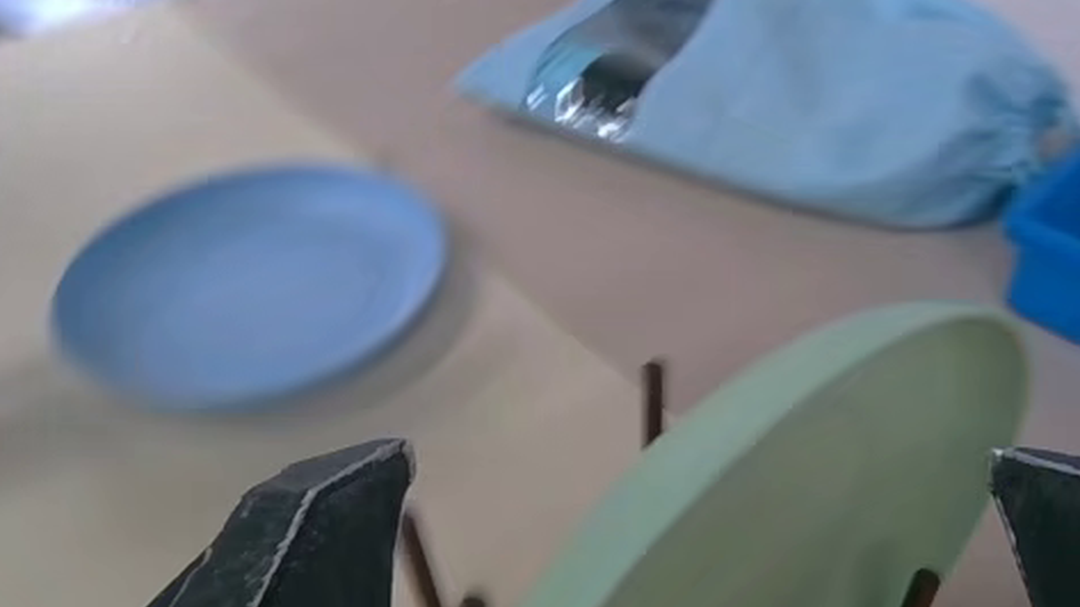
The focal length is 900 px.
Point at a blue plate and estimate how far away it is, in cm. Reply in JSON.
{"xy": [250, 281], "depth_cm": 46.8}
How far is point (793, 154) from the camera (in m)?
0.503
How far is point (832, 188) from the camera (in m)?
0.492
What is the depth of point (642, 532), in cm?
12.8
